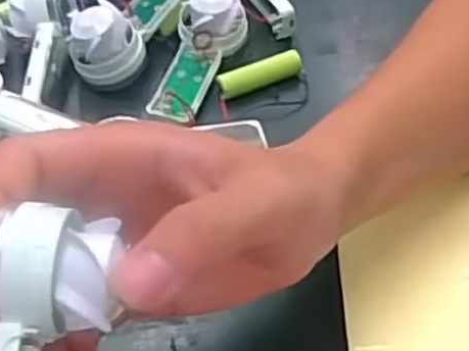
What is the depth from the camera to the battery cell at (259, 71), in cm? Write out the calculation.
Edges: (218, 90), (302, 61)
Physical size across the line of sight ≈ 5.1 cm
Size in pixels = √((302 − 218)² + (90 − 61)²) = 89 px
Focal length ≈ 760 px
Depth = focal length × physical size ÷ size in pixels = 760 × 5.1 ÷ 89 = 43.6 cm
